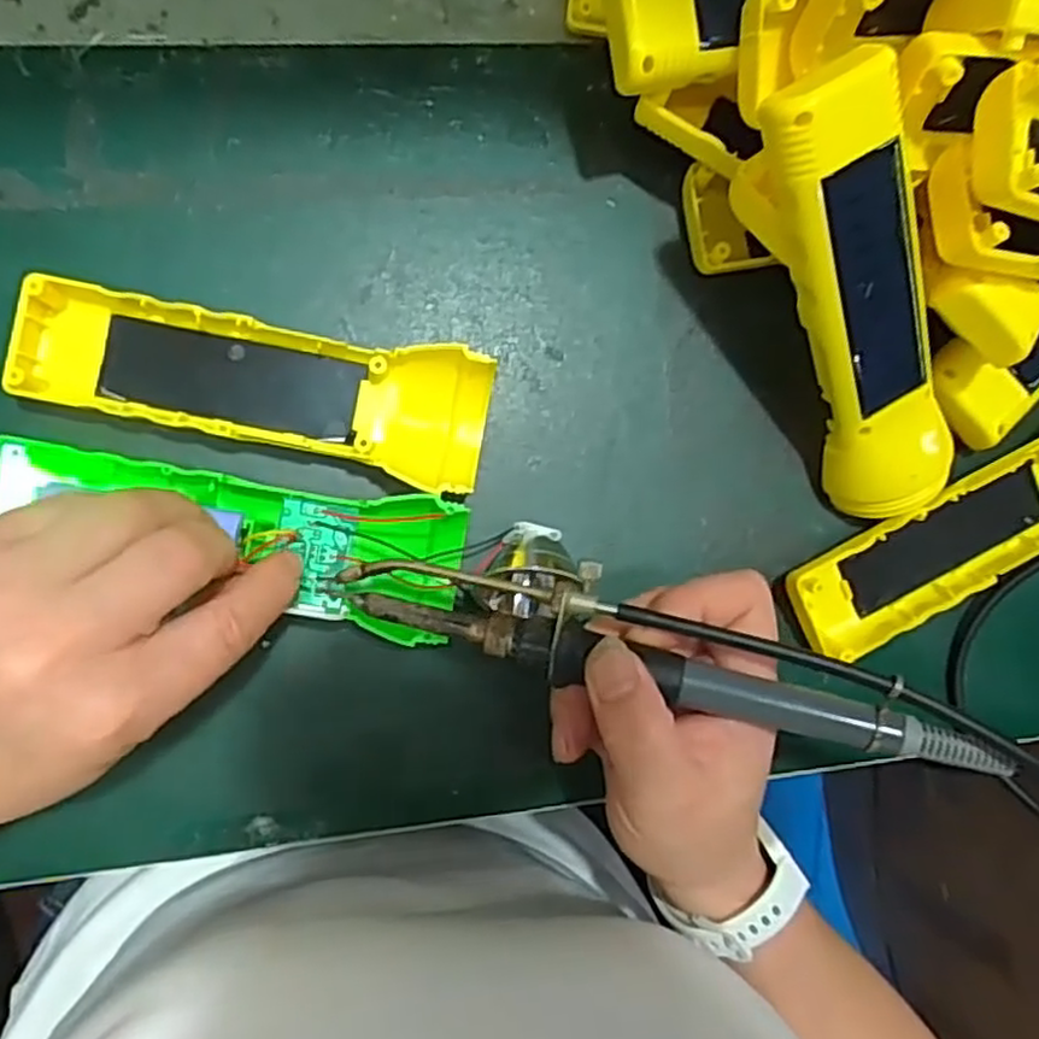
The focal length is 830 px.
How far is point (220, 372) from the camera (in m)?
0.28
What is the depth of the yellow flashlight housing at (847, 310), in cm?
28.8
